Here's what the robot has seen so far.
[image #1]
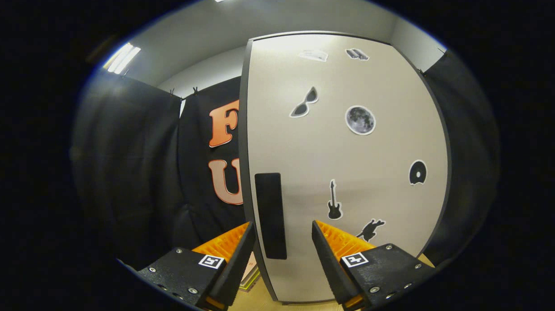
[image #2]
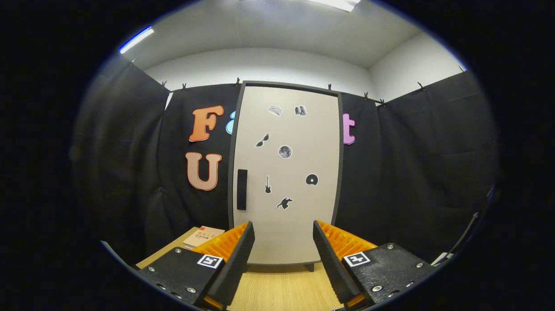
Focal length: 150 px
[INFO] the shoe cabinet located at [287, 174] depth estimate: 0.419 metres
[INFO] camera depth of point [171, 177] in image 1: 0.847 metres
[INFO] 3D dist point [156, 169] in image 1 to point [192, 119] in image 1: 0.501 metres
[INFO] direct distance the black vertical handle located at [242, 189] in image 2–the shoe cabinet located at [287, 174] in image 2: 0.138 metres
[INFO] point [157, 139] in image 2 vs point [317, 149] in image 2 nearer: point [317, 149] in image 2
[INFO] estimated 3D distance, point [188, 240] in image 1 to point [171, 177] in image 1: 0.546 metres
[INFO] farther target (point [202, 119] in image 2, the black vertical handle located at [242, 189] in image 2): point [202, 119] in image 2
